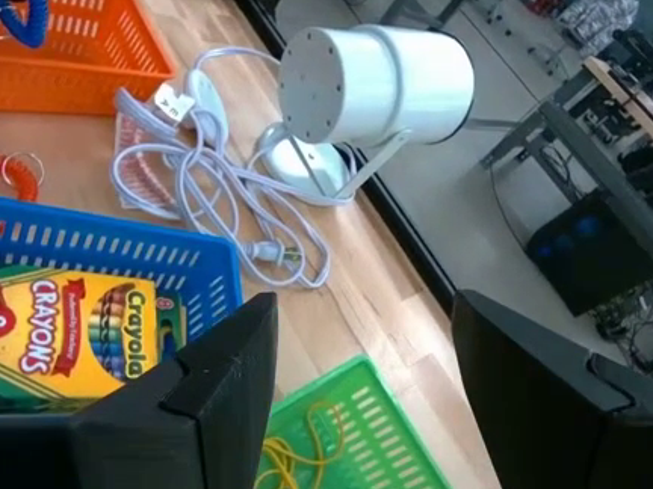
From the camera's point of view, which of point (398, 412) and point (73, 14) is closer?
point (398, 412)

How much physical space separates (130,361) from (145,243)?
68mm

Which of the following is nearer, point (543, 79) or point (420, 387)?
point (420, 387)

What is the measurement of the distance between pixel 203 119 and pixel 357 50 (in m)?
0.14

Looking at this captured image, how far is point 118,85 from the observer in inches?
14.12

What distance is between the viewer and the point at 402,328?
1.480 ft

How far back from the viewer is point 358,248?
481 millimetres

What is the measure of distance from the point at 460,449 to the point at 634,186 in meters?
2.66

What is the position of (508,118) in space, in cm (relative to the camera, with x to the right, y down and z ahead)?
(139.0, -96.4, 373.3)

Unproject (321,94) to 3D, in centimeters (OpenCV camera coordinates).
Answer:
(-0.4, -11.7, 38.4)

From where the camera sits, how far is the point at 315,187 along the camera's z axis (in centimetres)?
48.0

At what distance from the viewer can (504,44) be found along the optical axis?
5.06 m

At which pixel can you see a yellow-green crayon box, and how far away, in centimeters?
(40, 329), 24.2 centimeters

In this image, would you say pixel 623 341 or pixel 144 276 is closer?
pixel 144 276

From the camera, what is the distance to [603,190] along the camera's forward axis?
8.128 feet

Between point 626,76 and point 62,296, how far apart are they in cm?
302.4

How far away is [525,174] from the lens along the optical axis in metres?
3.39

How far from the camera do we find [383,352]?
42.0cm
